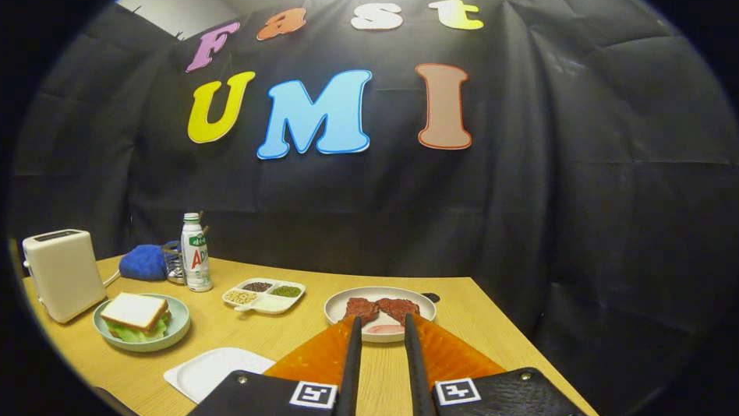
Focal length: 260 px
From where this photo was taken, how far away is pixel column 426, row 402? About 57 mm.
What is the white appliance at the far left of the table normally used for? It looks like a toaster, which is normally used for toasting slices of bread.
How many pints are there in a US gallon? 8 pints
Could you tell me how far apart the bottle @ column 195, row 262 and pixel column 426, row 402 really are? About 589 mm.
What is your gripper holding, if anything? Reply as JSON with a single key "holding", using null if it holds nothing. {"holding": null}
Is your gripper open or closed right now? My gripper is open, with a gap between its two fingers.
